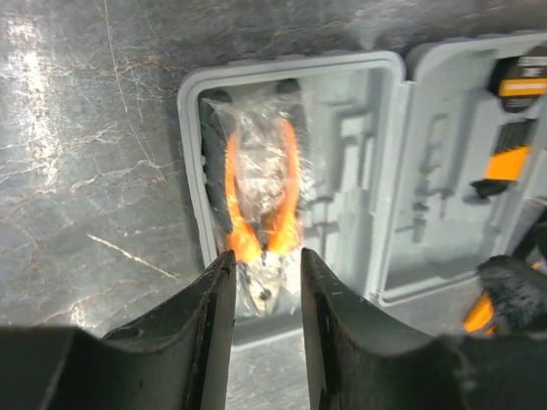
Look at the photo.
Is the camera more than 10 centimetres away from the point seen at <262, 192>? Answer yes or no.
Yes.

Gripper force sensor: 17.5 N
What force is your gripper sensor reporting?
17.5 N

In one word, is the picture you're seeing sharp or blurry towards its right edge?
Blurry

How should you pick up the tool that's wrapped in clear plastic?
Grip its handles through the plastic

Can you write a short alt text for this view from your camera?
A gripper hovers over an open grey case holding an orange and black tool wrapped in clear plastic.

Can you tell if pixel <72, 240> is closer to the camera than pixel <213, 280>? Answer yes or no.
No.

